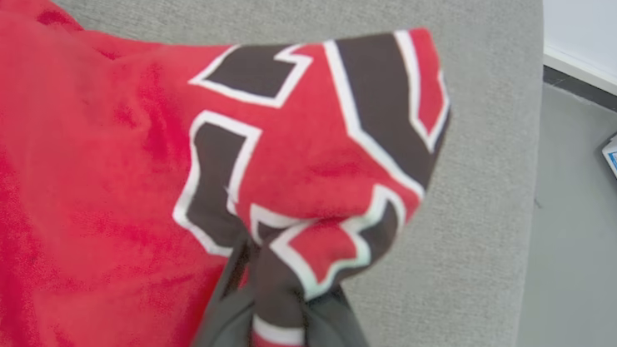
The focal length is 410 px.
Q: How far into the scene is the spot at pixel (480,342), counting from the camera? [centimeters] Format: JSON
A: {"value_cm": 25.8}
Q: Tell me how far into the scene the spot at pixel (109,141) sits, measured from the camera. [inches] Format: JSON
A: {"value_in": 5.0}
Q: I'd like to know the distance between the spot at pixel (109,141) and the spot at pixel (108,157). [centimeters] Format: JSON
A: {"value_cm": 0.5}
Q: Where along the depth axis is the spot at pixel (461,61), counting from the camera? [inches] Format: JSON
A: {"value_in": 11.4}
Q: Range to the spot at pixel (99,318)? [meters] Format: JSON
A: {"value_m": 0.124}
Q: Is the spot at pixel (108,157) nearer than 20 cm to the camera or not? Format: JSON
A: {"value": true}
